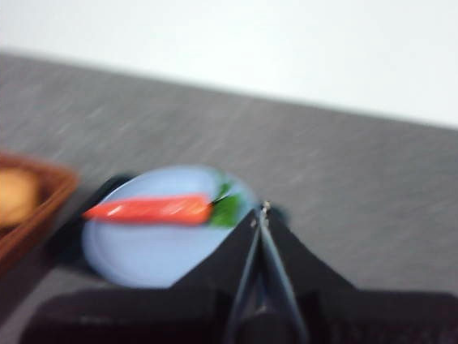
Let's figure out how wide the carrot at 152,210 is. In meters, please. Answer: 0.033 meters
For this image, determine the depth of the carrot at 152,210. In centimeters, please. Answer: 43.4 centimeters
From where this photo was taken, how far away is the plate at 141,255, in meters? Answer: 0.423 meters
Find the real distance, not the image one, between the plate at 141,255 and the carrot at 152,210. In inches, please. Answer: 2.1 inches
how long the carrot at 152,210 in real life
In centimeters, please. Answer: 14.1 centimeters
